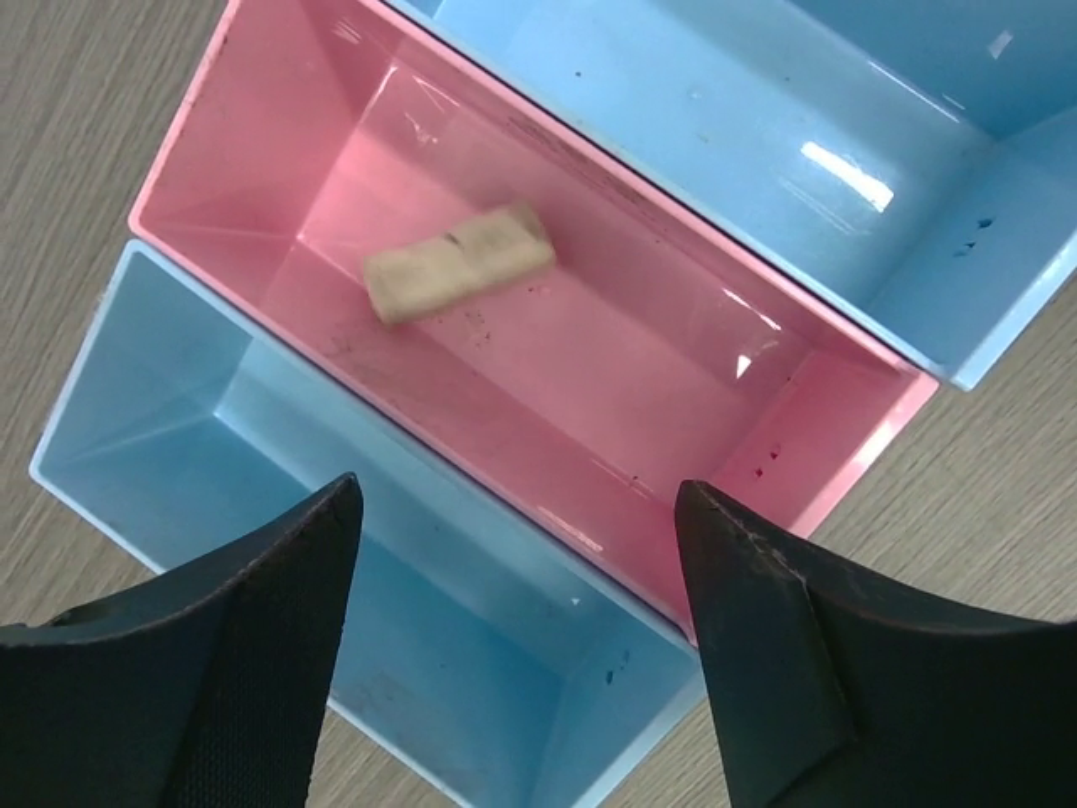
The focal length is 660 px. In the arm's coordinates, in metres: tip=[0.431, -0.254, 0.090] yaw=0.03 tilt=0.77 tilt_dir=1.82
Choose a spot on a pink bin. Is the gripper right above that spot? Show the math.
Pink bin: at (334, 135)
Going straight down, the gripper lands at: (535, 476)
Gap right in the picture ~ -0.072 m
Gap up in the picture ~ 0.094 m
Picture right, in the arm's axes = (cos(yaw), sin(yaw)) = (cos(0.03), sin(0.03)) = (1.000, 0.030)
Picture up, in the arm's axes = (-sin(yaw), cos(yaw)) = (-0.030, 1.000)
Move = gap right * picture right + gap up * picture up = -0.072 * (1.000, 0.030) + 0.094 * (-0.030, 1.000) = (-0.075, 0.092) m
Target = tip + move = (0.431, -0.254) + (-0.075, 0.092) = (0.356, -0.162) m
Length of the move = sqrt((-0.075)**2 + 0.092**2) = 0.119 m
Lined up (within 0.02 m)? 0.119 >= 0.02, so no
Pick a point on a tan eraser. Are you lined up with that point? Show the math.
Tan eraser: at (495, 248)
Going straight down, the gripper lands at: (535, 476)
Gap right in the picture ~ -0.021 m
Gap up in the picture ~ 0.059 m
Picture right, in the arm's axes = (cos(yaw), sin(yaw)) = (cos(0.03), sin(0.03)) = (1.000, 0.030)
Picture up, in the arm's axes = (-sin(yaw), cos(yaw)) = (-0.030, 1.000)
Move = gap right * picture right + gap up * picture up = -0.021 * (1.000, 0.030) + 0.059 * (-0.030, 1.000) = (-0.023, 0.058) m
Target = tip + move = (0.431, -0.254) + (-0.023, 0.058) = (0.408, -0.196) m
Length of the move = sqrt((-0.023)**2 + 0.058**2) = 0.062 m
Lined up (within 0.02 m)? 0.062 >= 0.02, so no
